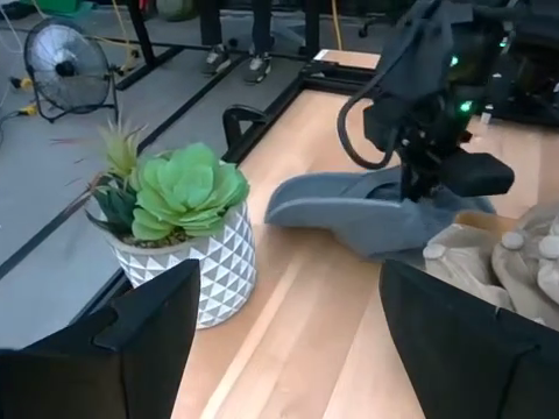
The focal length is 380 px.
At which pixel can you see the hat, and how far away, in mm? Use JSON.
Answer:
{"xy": [372, 219], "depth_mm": 367}

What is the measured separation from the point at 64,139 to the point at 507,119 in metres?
2.374

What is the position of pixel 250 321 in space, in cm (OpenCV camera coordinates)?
(-2.9, 11.4, 38.0)

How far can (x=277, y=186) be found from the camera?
480mm

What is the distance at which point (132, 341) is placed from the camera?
0.196 feet

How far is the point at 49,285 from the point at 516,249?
162.2 cm

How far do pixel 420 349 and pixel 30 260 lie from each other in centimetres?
184.9

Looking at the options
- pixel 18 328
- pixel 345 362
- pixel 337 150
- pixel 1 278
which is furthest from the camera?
pixel 1 278

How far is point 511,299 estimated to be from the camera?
10.77 inches

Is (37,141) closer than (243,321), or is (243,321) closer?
(243,321)

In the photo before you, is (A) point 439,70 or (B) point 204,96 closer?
(A) point 439,70

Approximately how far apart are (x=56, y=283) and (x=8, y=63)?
104.21 inches

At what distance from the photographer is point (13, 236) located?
167.0cm

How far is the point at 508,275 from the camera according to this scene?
0.936 ft

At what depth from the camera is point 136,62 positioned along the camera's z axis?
2.920 meters

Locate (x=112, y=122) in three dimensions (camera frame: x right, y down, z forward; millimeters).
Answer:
(-1067, -554, 2343)

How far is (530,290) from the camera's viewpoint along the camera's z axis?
269mm

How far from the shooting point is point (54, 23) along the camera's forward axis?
214.1cm
